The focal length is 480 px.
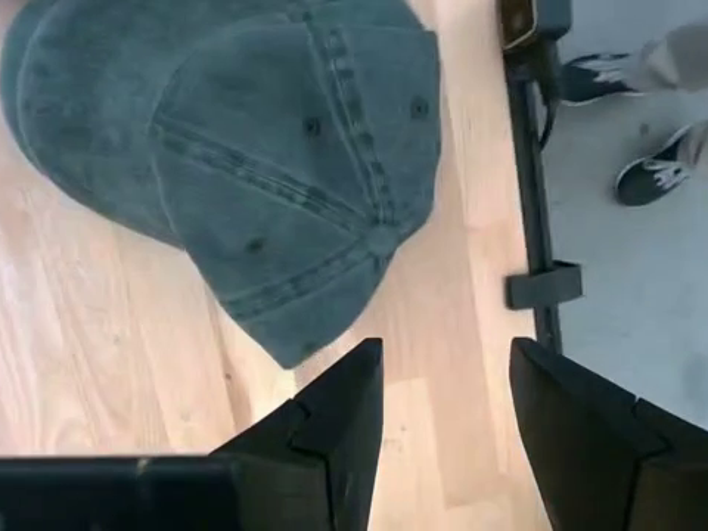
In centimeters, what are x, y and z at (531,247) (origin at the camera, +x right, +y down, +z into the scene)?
(13.3, -1.4, 34.6)

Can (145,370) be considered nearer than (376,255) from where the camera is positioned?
No

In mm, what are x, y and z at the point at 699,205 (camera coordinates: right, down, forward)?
(930, -161, 1192)

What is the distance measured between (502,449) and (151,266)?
0.290m

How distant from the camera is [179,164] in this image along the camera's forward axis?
0.862ft

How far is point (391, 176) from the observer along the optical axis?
0.898ft

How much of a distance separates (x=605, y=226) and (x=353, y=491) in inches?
50.91

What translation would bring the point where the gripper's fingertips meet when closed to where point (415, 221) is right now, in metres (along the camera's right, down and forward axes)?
(0.015, -0.045, 0.166)

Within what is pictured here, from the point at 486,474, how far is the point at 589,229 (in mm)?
994

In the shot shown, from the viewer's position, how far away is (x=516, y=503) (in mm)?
369

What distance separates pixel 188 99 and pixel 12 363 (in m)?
0.217

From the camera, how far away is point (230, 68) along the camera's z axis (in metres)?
0.253

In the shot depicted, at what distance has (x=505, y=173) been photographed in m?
0.338

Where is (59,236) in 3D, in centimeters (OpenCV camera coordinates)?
(-18.8, -1.8, 32.5)

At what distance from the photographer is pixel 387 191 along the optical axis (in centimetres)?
27.2

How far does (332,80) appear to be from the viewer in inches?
10.36

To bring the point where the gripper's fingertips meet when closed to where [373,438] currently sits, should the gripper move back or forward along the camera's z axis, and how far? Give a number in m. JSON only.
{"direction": "back", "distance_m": 0.020}

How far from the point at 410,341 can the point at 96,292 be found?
0.215 meters

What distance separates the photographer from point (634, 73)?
983 mm

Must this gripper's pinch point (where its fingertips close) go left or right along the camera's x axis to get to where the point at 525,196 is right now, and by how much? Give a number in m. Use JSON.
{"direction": "right", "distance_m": 0.107}

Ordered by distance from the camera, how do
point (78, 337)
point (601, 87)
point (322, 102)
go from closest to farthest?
point (322, 102)
point (78, 337)
point (601, 87)

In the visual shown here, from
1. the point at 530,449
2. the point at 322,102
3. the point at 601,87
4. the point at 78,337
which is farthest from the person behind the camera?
the point at 601,87

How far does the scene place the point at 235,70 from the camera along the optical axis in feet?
0.831

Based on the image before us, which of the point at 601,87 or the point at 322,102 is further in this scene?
the point at 601,87

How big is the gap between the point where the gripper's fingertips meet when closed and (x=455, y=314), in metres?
0.246

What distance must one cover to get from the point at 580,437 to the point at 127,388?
1.095 feet

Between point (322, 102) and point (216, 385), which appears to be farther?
point (216, 385)
